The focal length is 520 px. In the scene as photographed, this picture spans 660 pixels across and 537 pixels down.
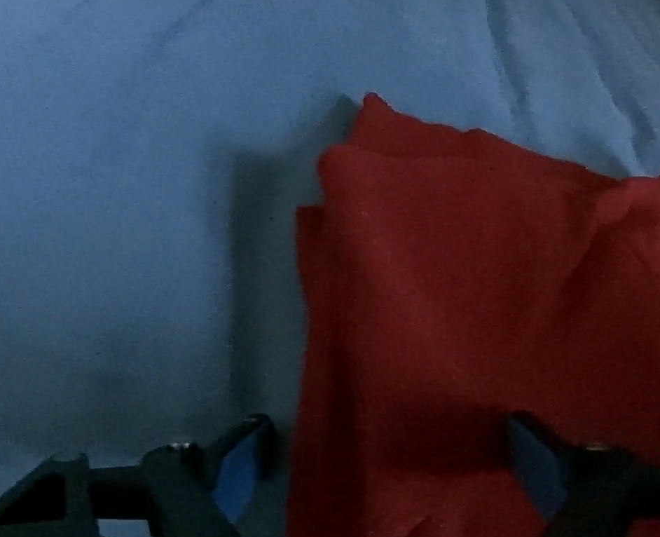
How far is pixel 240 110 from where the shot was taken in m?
0.221

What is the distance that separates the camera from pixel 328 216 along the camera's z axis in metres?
0.172

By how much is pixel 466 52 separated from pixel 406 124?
121mm

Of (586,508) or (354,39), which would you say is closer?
(586,508)

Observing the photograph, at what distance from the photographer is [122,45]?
0.224 m

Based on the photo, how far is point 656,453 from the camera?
140mm

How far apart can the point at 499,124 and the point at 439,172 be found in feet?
0.352

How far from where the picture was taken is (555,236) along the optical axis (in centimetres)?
18.8

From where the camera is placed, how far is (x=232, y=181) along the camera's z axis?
0.653 feet

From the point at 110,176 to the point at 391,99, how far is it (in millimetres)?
143

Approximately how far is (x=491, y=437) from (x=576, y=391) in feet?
0.119

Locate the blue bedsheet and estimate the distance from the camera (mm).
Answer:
(81, 134), 190 mm

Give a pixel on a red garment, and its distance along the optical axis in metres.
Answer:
(503, 309), 0.171 metres

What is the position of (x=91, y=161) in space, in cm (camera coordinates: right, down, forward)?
(-9.3, -4.2, 18.5)

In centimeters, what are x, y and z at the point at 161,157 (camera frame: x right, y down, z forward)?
(-6.6, -4.4, 19.5)

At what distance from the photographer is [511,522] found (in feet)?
0.449

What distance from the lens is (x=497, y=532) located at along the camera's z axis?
0.136 m

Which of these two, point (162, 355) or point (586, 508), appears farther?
point (162, 355)

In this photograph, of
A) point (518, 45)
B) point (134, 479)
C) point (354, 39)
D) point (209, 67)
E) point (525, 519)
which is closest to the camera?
point (134, 479)
